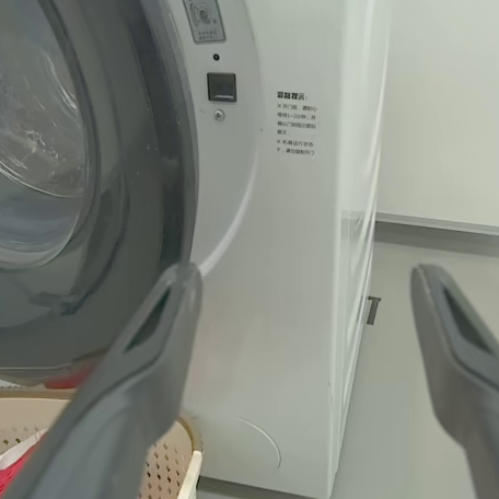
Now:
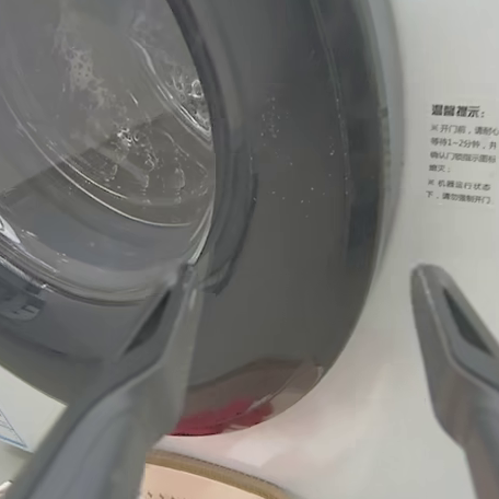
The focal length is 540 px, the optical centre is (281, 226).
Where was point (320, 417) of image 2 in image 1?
[206, 332]
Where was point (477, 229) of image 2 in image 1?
[307, 172]
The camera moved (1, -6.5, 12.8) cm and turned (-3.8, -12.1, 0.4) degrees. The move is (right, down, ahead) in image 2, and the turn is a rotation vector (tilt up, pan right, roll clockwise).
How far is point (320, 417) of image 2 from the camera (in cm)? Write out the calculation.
In image 1: (206, 332)
Lens distortion: small
Corrected for the turn = (206, 332) rotated by (3.8, 12.1, -0.4) degrees = (321, 295)
Shift in y = 295 − 417 = -122 px
Pixels from centre = 295 − 226 = 69 px
Depth = (focal length × move down − pixels from centre × move ahead) / shift = (540 × (-6.5) − 69 × 12.8) / (-122) = (-3510 − 883.2) / (-122) = -4393.2 / (-122) = 36.0 cm
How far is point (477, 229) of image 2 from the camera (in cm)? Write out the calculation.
In image 1: (307, 172)
Lens distortion: small
Corrected for the turn = (307, 172) rotated by (3.8, 12.1, -0.4) degrees = (425, 132)
Shift in y = 132 − 229 = -97 px
Pixels from centre = 132 − 226 = -94 px
Depth = (focal length × move down − pixels from centre × move ahead) / shift = (540 × (-6.5) − (-94) × 12.8) / (-97) = (-3510 − (-1203.2)) / (-97) = -2306.8 / (-97) = 23.8 cm
